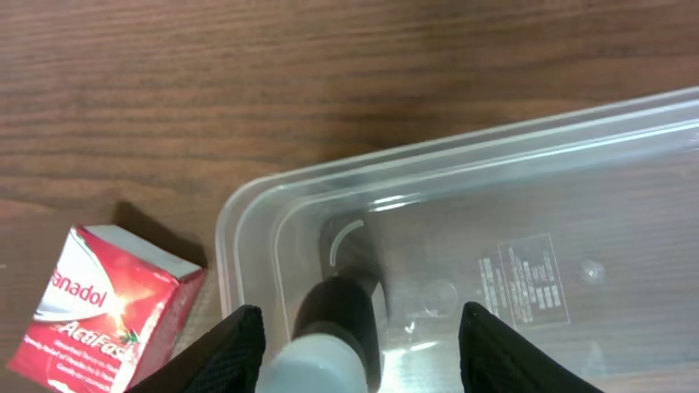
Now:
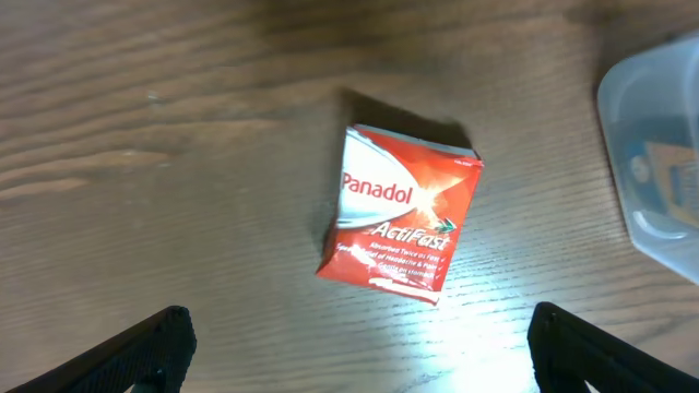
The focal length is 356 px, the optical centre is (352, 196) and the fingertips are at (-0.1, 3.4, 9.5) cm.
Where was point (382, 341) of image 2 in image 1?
out of view
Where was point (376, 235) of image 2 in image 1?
[63, 333]
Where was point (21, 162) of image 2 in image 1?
out of view
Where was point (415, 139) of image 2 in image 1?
[149, 248]
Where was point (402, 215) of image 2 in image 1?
[91, 317]
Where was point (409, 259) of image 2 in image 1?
[88, 365]
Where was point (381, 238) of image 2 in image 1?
[67, 337]
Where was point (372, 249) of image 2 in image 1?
[56, 347]
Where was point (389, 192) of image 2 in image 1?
[85, 292]
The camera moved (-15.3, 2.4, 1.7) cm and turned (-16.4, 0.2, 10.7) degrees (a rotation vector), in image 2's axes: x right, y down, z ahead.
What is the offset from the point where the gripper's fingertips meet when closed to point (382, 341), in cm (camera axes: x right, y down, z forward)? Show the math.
Match in image 1: out of view, so can't triangulate
Depth by eye ≈ 23.5 cm
Right of the camera = (x - centre x) * depth / focal length = (382 - 352) * 23.5 / 356 = 2.0 cm
Down from the camera = (y - centre y) * depth / focal length = (341 - 196) * 23.5 / 356 = 9.6 cm
From the fingertips = (right, down, depth) - fingertips = (2.0, 9.6, 23.5) - (-0.1, 3.4, 9.5) = (2.1, 6.2, 14.0) cm
Between the fingers? no
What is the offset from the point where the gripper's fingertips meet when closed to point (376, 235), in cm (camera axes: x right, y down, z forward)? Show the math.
Match in image 1: (63, 333)
Lens distortion: small
Corrected for the turn = (63, 333) rotated by (16.4, -0.2, -10.7) degrees = (104, 272)
Parallax in x = 104 - 376 = -272 px
Pixels from centre = 104 - 352 = -248 px
Depth = (focal length * move right - pixels from centre * move ahead) / parallax = (356 * (-15.3) - (-248) * 1.7) / (-272) = (-5446.8 - (-421.6)) / (-272) = -5025.2 / (-272) = 18.5 cm
Right of the camera = (x - centre x) * depth / focal length = (376 - 352) * 18.5 / 356 = 1.2 cm
Down from the camera = (y - centre y) * depth / focal length = (235 - 196) * 18.5 / 356 = 2.0 cm
From the fingertips = (right, down, depth) - fingertips = (1.2, 2.0, 18.5) - (-0.1, 3.4, 9.5) = (1.3, -1.4, 9.0) cm
Between the fingers? no
